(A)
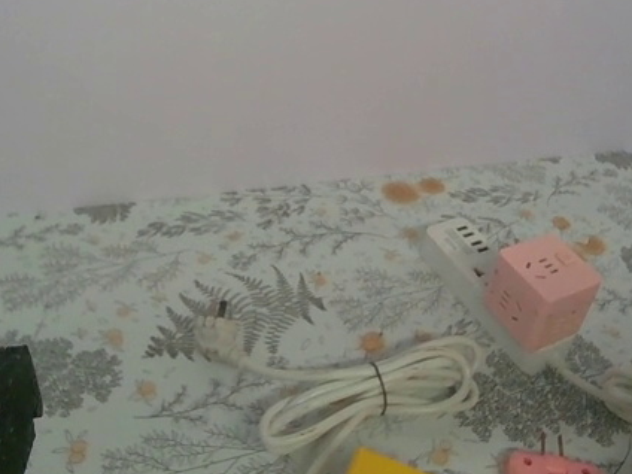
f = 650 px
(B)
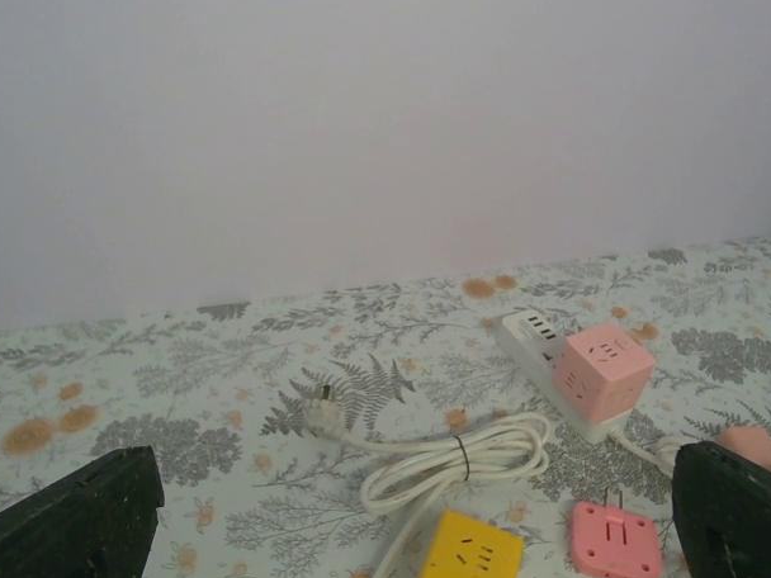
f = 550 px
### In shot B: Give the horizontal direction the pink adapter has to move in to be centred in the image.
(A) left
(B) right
A

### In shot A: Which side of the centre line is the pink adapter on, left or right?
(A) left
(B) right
B

